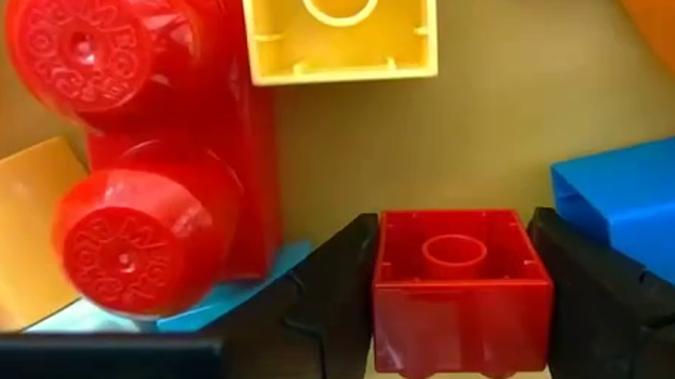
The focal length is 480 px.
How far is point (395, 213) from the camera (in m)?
0.100
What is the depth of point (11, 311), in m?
0.093
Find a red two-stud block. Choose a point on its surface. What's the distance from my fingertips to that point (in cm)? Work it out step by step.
Where the fingertips would meet: at (449, 230), depth: about 11.0 cm
Red two-stud block: at (462, 284), depth: about 7.6 cm
Forward = object depth - fingertip depth = 7.6 - 11.0 = -3.4 cm
Right of the fingertips: about -0.1 cm
Down from the fingertips: about 0.3 cm
Straight-line distance = sqrt(forward^2 + right^2 + down^2) = sqrt((-3.4)^2 + (-0.1)^2 + 0.3^2) = 3.4 cm
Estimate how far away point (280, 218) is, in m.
0.111
